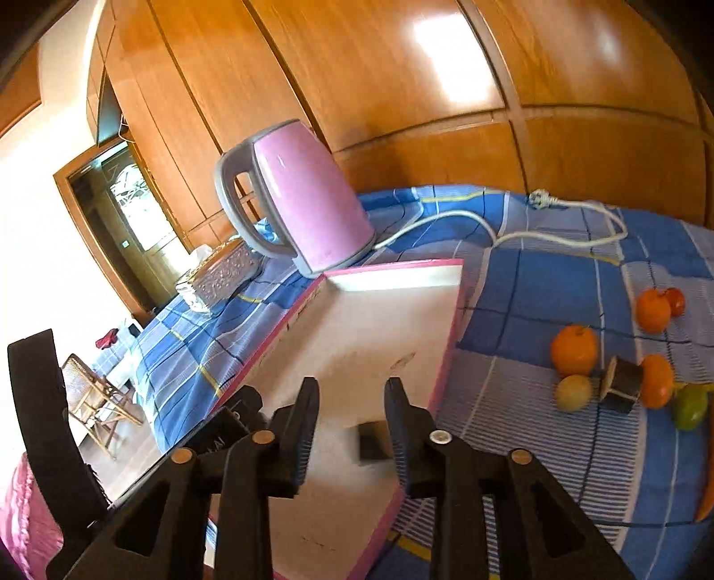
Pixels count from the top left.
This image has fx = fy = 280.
distance from camera to the spot at pixel (545, 329)?
Close to 19.1 cm.

Distance of the spot at pixel (467, 465) from the lens?
That's 6.2 cm.

Depth check: which is nearer the camera, the spot at pixel (435, 193) or the spot at pixel (228, 139)?
That's the spot at pixel (435, 193).

Any idea how far the spot at pixel (383, 333) is from the spot at pixel (467, 465)?
Around 20.3 cm, point to point.

